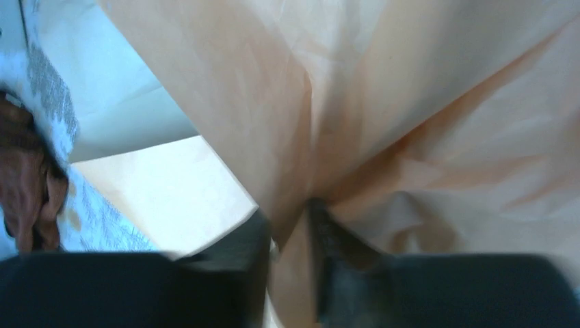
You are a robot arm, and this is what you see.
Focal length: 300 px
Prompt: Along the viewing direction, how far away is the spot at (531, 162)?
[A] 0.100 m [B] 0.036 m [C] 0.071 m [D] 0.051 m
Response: A

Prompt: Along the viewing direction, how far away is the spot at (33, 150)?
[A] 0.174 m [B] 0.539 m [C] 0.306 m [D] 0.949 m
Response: C

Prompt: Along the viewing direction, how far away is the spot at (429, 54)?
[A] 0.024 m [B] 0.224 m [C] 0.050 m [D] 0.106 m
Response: D

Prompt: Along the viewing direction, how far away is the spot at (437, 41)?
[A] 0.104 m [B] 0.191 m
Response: A

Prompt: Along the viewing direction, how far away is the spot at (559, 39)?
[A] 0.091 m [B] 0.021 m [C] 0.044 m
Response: A

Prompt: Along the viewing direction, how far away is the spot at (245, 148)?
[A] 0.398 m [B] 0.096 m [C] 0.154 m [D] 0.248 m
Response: C

